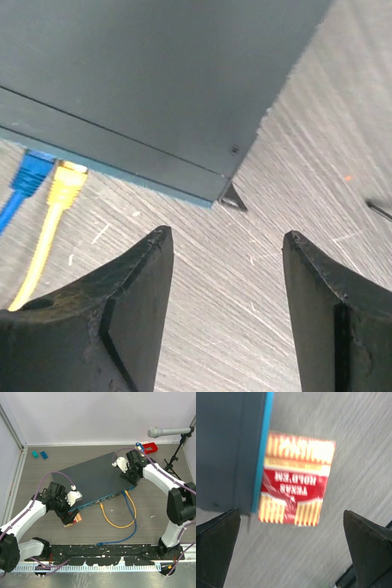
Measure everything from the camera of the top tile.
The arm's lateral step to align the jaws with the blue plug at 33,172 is 8.8 centimetres left.
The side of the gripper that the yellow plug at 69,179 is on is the left.
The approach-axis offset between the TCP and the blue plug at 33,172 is 3.2 centimetres.
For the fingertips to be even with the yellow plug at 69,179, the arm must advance 3.3 centimetres.
